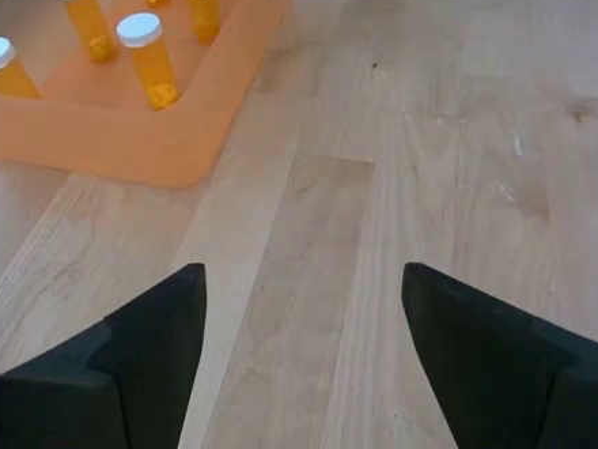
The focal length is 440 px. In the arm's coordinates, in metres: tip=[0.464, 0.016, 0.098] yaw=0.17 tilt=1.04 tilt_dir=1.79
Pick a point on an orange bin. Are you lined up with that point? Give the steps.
Orange bin: pixel (90, 131)
Where the gripper would land if lowered vertically: (313, 403)
Gap right in the picture: about -0.109 m
Gap up in the picture: about 0.123 m
Picture right, in the arm's axes = (cos(yaw), sin(yaw)) = (cos(0.17), sin(0.17)) = (0.986, 0.169)
Picture up, in the arm's axes = (-sin(yaw), cos(yaw)) = (-0.169, 0.986)
Move = gap right * picture right + gap up * picture up = -0.109 * (0.986, 0.169) + 0.123 * (-0.169, 0.986) = (-0.128, 0.103) m
Goal = tip + move = (0.464, 0.016) + (-0.128, 0.103) = (0.336, 0.119) m
Distance to move = sqrt((-0.128)^2 + 0.103^2) = 0.164 m
Lined up (within 0.02 m)? 0.164 >= 0.02, so no
